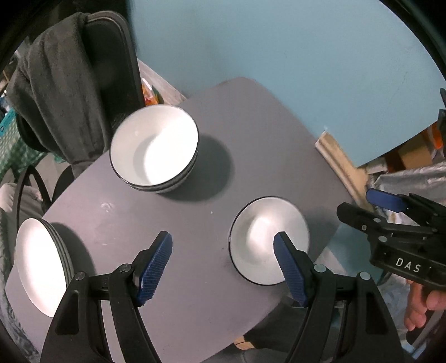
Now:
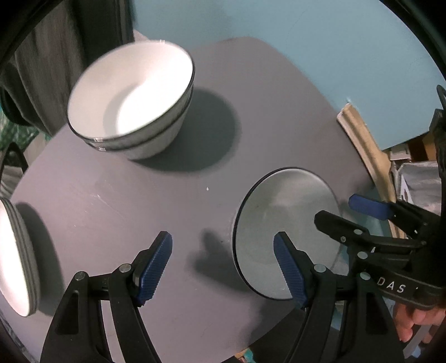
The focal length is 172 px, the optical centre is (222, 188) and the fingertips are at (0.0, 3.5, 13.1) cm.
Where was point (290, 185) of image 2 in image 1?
[270, 208]
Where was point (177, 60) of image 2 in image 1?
[183, 121]
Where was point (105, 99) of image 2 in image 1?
[132, 147]
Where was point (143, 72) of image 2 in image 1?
[159, 126]
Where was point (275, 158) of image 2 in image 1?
[262, 186]
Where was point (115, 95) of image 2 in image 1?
[139, 144]
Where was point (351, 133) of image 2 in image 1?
[328, 156]
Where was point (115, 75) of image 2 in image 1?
[137, 130]
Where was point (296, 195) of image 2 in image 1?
[276, 216]
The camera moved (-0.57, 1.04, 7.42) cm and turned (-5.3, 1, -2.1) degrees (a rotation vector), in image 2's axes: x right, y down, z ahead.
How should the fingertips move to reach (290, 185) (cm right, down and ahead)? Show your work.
Match in image 1: (270, 208)
Lens distortion: too large to triangulate
Depth by eye: about 15.3 cm
Right of the camera: about 6.4 cm
Down from the camera: about -0.3 cm
Offset = (right, down, depth) - fingertips = (6.4, -0.3, 15.3) - (0.0, 3.5, 13.1) = (6.4, -3.8, 2.2) cm
Between the fingers? no
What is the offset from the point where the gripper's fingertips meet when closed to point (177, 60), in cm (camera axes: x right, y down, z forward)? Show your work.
Match in image 1: (183, 121)
Lens distortion: too large to triangulate
Depth by eye: about 12.1 cm
Right of the camera: about -4.1 cm
Down from the camera: about -11.7 cm
Offset = (right, down, depth) - fingertips = (-4.1, -11.7, 12.1) - (0.0, 3.5, 13.1) = (-4.1, -15.2, -1.0) cm
Between the fingers? no
